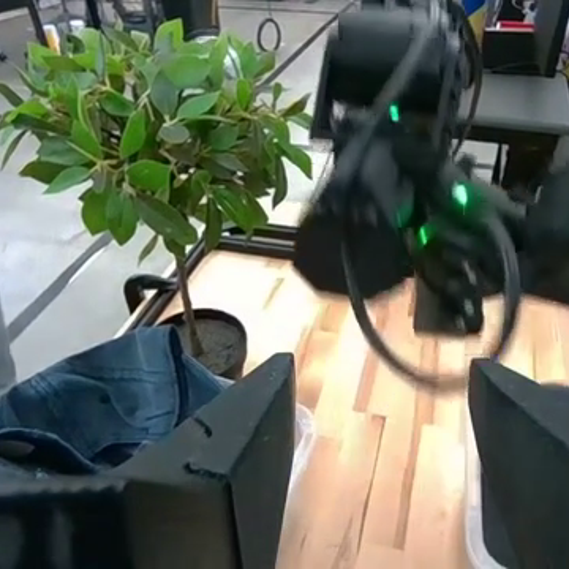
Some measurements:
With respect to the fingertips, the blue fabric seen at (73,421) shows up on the left side of the frame.
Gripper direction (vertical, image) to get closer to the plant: up.
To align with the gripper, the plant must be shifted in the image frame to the right.
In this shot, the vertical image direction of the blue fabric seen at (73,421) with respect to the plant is down.
